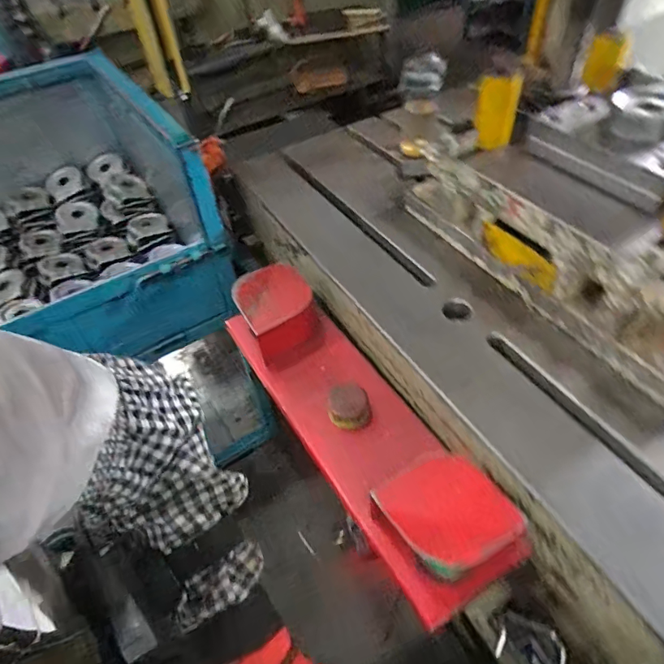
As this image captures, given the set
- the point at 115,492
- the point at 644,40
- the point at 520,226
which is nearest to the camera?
the point at 115,492

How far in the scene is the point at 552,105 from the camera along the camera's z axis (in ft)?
2.214

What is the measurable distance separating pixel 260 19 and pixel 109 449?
237.9 cm

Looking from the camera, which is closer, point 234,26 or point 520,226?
point 520,226

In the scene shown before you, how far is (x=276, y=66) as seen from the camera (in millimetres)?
2474

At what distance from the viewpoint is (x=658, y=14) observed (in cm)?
101.2

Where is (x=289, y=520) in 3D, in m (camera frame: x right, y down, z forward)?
(-0.116, 0.513, 1.249)

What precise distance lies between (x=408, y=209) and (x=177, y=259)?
0.457 m

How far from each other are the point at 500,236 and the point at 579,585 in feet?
1.478

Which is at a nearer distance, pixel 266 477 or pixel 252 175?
pixel 252 175

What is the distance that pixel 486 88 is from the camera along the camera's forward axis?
66.3 cm

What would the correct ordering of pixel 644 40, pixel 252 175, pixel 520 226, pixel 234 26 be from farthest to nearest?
pixel 234 26 > pixel 644 40 > pixel 252 175 > pixel 520 226

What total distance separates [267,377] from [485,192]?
16.85 inches

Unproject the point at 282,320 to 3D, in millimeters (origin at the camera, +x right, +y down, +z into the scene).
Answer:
(-75, -18, 703)

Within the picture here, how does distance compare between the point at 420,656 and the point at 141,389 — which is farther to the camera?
the point at 420,656

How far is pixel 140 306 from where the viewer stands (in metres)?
0.950

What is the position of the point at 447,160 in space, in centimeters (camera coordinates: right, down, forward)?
(16.9, -25.1, 67.3)

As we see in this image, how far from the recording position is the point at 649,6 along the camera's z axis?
3.270ft

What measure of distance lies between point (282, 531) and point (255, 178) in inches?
35.39

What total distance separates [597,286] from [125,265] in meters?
0.958

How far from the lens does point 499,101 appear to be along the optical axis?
2.177 ft

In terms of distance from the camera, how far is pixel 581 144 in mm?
661

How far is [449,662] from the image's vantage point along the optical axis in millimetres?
987
